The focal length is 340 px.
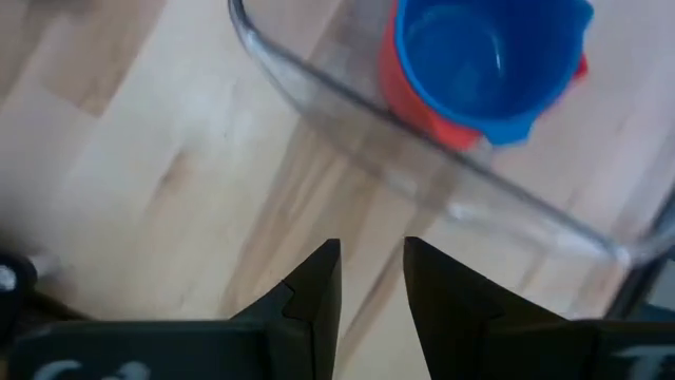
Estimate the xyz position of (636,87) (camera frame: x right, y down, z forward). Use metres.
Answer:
(0.187, -0.067, 0.214)

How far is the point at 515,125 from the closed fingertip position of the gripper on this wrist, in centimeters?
9.0

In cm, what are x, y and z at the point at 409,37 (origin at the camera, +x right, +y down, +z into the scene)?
(3.8, -8.5, 18.5)

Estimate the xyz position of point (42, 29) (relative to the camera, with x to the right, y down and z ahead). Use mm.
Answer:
(-156, -86, 178)

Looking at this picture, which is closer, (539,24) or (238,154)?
(539,24)

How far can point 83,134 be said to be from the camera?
182 millimetres

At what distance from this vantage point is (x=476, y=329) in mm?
60

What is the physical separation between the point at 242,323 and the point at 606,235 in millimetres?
256

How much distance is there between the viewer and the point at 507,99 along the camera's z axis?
17.8 cm

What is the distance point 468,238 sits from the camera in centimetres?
20.7

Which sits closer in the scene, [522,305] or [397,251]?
[522,305]

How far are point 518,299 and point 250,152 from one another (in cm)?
15.8

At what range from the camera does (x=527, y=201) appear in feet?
0.688

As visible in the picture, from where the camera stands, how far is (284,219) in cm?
19.5

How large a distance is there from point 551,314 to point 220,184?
6.66 inches

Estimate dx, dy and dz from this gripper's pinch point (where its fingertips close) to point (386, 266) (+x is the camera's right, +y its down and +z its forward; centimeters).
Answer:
(1.7, 2.4, 9.3)

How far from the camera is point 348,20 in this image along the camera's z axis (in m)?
0.194

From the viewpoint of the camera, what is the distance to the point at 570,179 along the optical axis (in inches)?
8.34

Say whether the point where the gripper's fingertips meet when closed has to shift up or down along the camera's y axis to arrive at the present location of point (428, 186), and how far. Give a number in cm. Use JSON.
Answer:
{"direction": "up", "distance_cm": 2.3}

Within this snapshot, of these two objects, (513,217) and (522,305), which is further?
(513,217)

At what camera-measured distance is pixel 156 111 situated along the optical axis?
185mm

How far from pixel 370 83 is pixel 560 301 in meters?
0.181

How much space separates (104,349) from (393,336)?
0.192 metres

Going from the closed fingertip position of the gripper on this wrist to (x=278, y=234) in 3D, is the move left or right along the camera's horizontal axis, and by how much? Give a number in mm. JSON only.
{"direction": "left", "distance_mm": 45}

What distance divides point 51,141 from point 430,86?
0.207 metres

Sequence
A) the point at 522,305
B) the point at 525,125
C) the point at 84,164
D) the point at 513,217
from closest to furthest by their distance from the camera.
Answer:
the point at 522,305 → the point at 525,125 → the point at 84,164 → the point at 513,217

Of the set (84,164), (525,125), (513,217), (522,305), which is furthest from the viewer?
(513,217)
